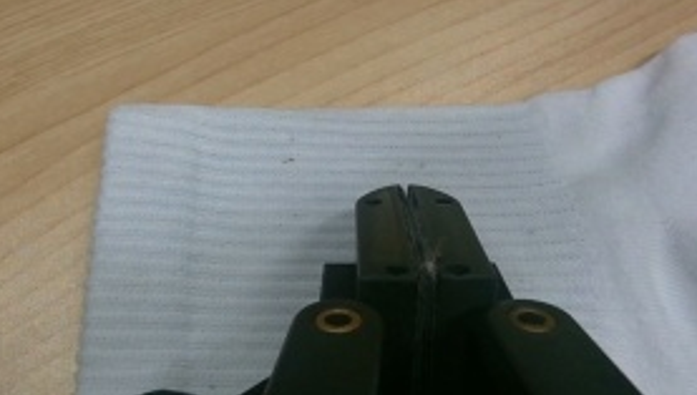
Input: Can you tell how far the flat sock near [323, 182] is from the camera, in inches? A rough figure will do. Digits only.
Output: 5
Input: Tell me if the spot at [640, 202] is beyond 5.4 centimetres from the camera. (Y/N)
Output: Y
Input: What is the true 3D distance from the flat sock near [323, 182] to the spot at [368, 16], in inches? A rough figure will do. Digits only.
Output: 2
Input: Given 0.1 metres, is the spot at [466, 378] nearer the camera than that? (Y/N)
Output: Y
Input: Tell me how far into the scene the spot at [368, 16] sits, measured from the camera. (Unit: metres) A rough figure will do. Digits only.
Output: 0.15
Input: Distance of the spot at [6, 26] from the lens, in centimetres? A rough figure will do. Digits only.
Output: 14
